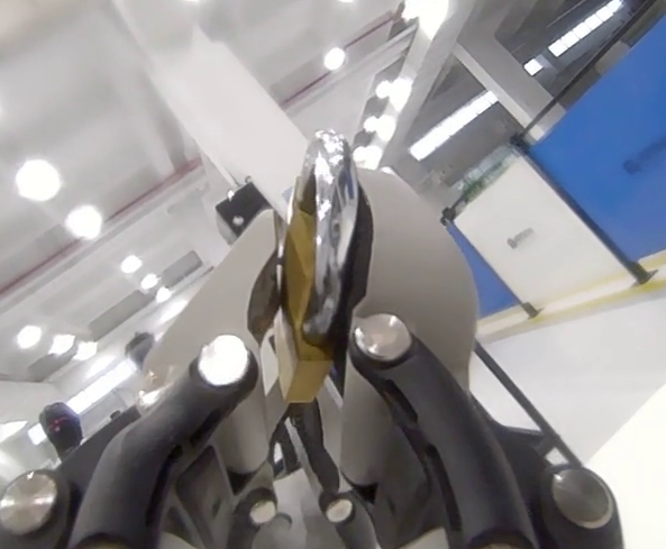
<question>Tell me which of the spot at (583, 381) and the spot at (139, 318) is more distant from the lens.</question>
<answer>spot at (139, 318)</answer>
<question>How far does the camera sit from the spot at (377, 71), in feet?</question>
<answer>17.7</answer>
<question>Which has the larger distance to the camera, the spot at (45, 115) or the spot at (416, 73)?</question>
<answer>spot at (416, 73)</answer>
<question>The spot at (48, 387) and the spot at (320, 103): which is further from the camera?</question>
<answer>spot at (48, 387)</answer>
